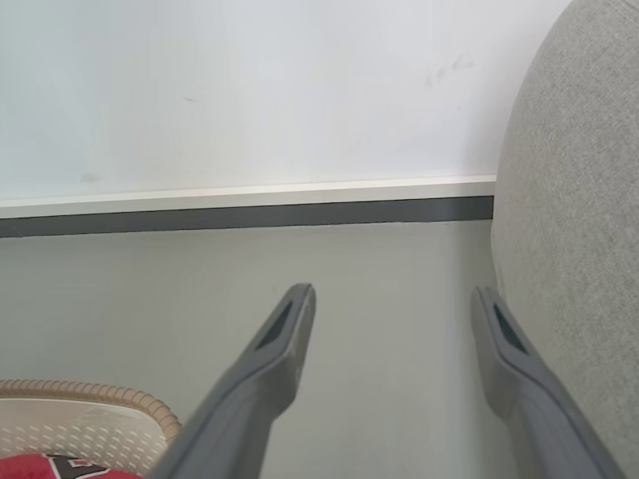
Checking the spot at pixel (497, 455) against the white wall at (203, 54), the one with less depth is the spot at pixel (497, 455).
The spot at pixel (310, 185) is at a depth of 21.7 in.
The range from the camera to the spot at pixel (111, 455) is 13.9 in.
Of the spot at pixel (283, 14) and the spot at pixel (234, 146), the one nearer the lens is the spot at pixel (283, 14).
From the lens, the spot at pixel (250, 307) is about 20.0 in away.
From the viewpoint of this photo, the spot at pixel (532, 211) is 8.2 in away.
